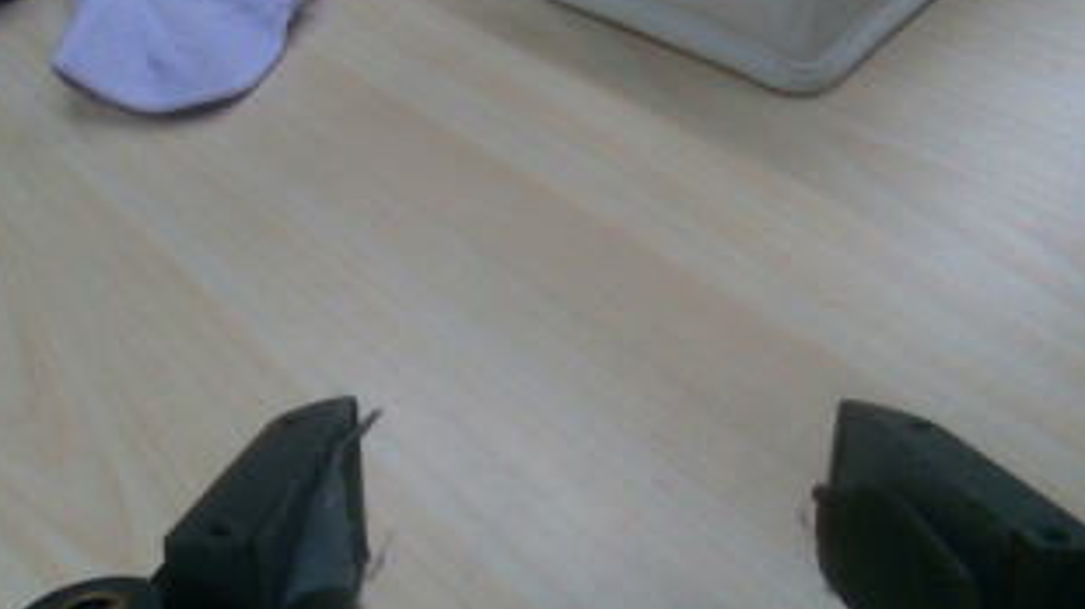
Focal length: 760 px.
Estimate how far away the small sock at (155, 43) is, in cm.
22.7
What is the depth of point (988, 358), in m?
0.15
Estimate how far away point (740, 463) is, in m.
0.15
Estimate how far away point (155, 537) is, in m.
0.15
